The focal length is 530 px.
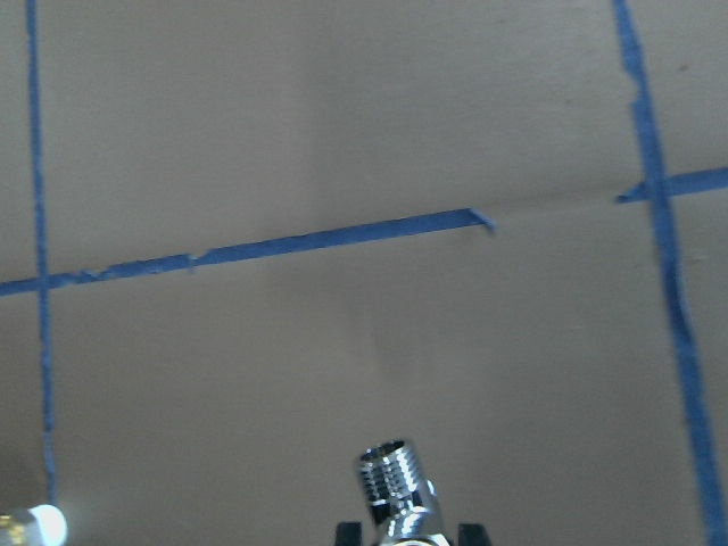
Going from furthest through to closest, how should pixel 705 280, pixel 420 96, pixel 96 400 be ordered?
pixel 96 400 > pixel 420 96 > pixel 705 280

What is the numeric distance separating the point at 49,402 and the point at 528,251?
1.099 feet

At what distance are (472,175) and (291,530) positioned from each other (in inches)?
8.92

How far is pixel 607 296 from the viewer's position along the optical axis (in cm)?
26.1

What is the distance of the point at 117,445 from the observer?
13.62 inches

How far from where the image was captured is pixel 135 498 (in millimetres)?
339

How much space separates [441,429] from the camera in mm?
282

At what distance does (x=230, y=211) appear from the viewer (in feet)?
1.090

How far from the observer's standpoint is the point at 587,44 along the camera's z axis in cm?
27.3

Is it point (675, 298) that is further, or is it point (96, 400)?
point (96, 400)

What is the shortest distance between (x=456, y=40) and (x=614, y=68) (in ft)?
0.279

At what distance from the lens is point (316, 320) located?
1.013ft

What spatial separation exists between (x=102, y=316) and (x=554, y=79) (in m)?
0.318

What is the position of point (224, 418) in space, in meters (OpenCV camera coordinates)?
(-0.086, 0.090, 0.323)

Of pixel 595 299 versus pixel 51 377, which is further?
pixel 51 377

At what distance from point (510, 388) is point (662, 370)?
0.072 metres

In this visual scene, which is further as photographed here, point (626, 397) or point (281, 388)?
point (281, 388)

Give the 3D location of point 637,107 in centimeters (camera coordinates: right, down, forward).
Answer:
(13.7, -8.2, 26.4)

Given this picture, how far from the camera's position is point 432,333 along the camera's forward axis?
11.30 inches

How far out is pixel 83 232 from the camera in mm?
368

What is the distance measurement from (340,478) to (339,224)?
145mm

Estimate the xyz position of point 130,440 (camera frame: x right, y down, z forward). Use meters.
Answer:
(-0.154, 0.111, 0.343)

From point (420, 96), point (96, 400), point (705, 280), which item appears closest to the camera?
point (705, 280)
